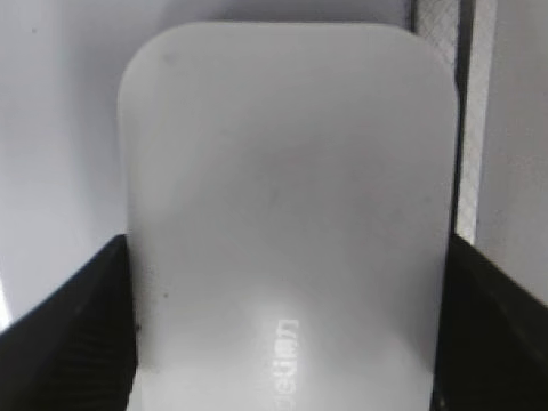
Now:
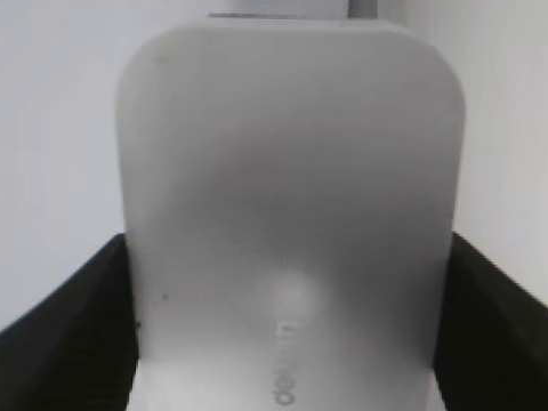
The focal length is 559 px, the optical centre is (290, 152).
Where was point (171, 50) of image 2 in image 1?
moved
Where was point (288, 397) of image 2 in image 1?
moved
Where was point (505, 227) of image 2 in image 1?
out of view
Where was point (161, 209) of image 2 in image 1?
moved
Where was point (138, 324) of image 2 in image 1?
on the gripper
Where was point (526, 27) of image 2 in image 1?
out of view
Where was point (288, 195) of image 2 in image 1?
moved
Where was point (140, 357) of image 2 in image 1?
on the gripper
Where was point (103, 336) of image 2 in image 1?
on the gripper
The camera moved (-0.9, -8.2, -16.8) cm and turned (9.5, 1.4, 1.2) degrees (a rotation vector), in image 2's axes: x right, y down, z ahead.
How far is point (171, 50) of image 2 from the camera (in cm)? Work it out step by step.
Match in image 1: it moved, so can't triangulate
Estimated depth ≈ 9.5 cm
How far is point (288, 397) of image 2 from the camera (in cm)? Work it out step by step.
Match in image 1: it moved, so can't triangulate
Estimated depth ≈ 11.9 cm
